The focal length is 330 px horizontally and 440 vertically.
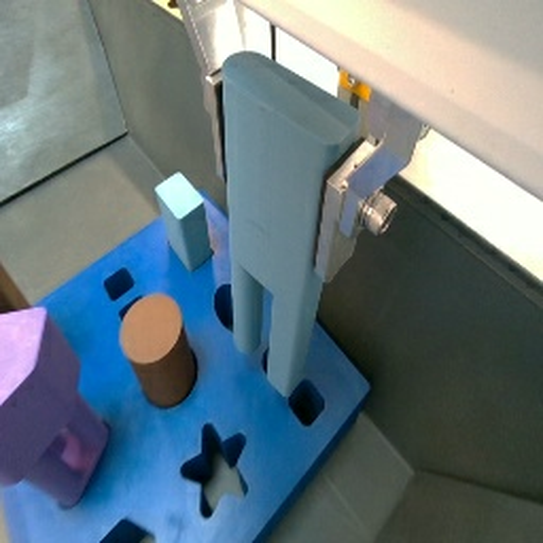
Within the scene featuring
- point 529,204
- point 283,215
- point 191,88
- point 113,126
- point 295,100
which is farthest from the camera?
point 113,126

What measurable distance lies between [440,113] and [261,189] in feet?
0.263

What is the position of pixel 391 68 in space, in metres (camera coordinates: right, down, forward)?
(0.027, -0.033, 0.070)

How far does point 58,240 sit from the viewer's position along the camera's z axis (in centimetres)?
39.2

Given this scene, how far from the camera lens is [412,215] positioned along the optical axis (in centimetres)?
21.6

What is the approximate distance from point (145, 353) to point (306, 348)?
101 mm

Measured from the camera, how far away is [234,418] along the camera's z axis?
0.781 ft

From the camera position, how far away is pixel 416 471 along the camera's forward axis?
26.5 centimetres

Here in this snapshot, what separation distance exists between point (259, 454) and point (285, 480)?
21 mm

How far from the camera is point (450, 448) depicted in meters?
0.238

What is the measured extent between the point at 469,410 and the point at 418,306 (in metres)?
0.061

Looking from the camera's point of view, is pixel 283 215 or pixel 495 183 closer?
pixel 283 215

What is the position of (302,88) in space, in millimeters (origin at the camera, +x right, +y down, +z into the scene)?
(13, -49, 116)

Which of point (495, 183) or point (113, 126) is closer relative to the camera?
point (495, 183)

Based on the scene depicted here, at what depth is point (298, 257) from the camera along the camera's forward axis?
14.3 centimetres

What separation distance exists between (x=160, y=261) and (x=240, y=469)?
0.161m

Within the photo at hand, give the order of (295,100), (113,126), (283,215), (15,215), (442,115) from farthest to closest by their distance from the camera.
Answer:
(113,126) > (15,215) > (283,215) > (295,100) > (442,115)

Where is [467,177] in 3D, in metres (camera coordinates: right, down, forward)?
(0.184, -0.064, 0.298)

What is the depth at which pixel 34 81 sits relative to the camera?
1.446 feet

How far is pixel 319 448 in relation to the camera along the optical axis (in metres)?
0.228

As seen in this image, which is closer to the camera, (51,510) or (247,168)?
(247,168)

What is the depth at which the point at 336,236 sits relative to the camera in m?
0.122

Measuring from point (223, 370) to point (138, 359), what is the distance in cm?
7.1
